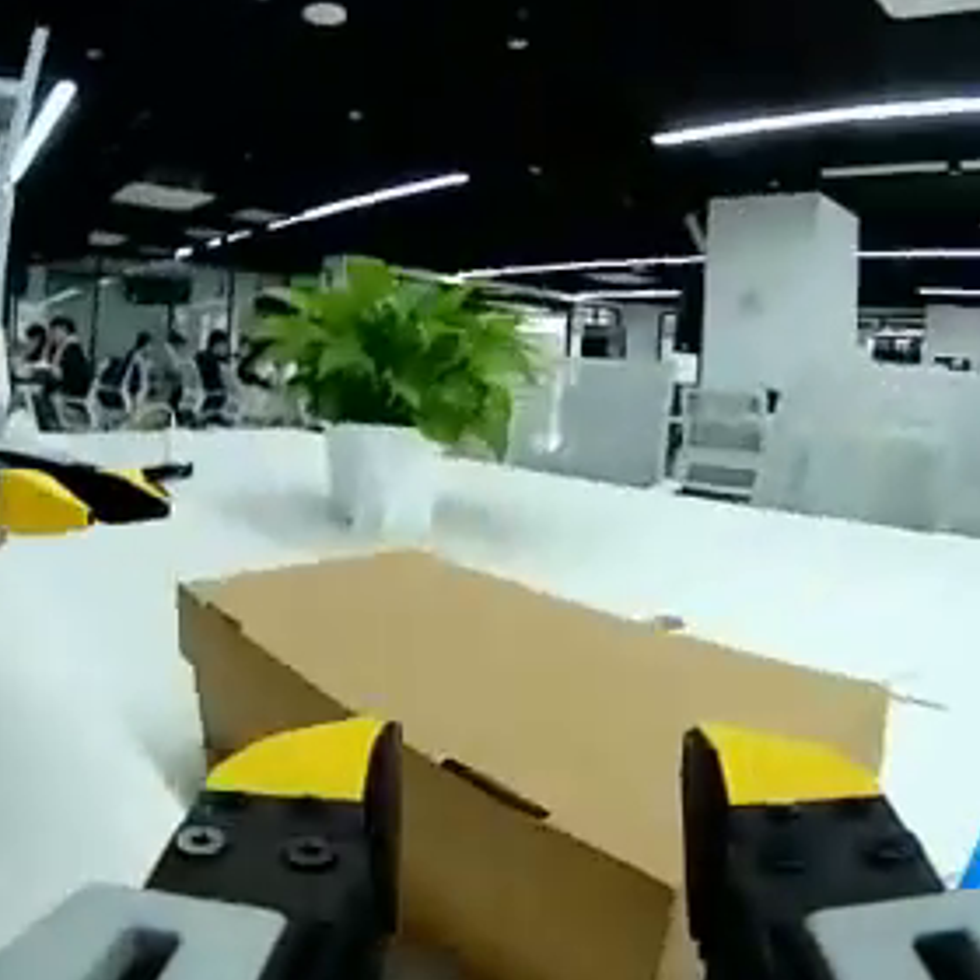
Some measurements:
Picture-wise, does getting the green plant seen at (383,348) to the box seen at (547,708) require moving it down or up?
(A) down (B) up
A
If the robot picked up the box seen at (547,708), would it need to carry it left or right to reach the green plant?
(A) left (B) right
A
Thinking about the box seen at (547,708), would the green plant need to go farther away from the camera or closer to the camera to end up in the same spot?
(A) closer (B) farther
A
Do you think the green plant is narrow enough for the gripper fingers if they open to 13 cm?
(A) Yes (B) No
B
